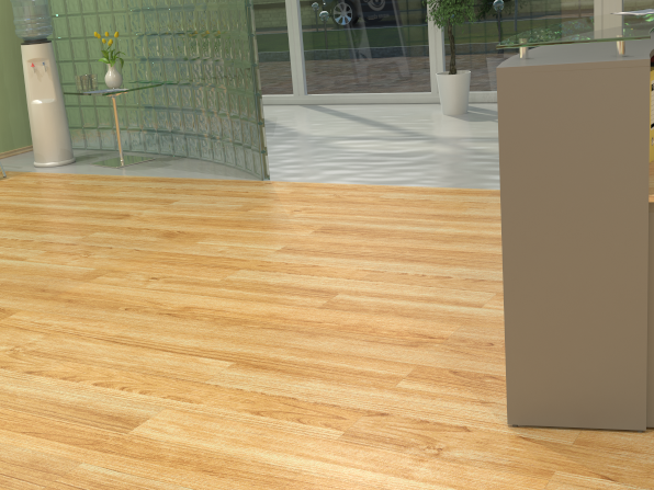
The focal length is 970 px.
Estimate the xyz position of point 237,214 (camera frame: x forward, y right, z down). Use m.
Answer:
(5.91, -0.55, -0.19)

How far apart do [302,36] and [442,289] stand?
6.77m

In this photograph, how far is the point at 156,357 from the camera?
372 centimetres

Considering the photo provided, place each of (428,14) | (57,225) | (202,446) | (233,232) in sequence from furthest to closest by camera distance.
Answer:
1. (428,14)
2. (57,225)
3. (233,232)
4. (202,446)

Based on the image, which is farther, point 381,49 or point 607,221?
point 381,49

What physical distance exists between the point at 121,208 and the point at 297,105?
15.1 feet

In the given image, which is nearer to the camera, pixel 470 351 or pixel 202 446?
pixel 202 446

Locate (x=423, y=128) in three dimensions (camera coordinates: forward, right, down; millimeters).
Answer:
(8447, 829, -1006)

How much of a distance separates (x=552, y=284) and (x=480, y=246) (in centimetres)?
206

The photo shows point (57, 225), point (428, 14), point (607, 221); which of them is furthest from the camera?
point (428, 14)

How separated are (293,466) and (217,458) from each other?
0.24 meters

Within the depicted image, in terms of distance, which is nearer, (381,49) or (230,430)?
(230,430)

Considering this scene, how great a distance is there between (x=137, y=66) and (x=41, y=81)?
2.63ft

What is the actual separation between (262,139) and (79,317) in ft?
9.22

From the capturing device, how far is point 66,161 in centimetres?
813

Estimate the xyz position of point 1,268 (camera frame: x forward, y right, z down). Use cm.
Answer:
(515, -174, 12)

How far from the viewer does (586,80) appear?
2613 mm

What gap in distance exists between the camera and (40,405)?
337cm

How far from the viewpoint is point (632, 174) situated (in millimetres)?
2653

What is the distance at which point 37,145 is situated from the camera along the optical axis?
318 inches

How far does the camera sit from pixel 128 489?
2753 millimetres

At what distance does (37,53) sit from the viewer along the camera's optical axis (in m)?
7.88

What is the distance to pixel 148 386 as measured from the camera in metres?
3.46
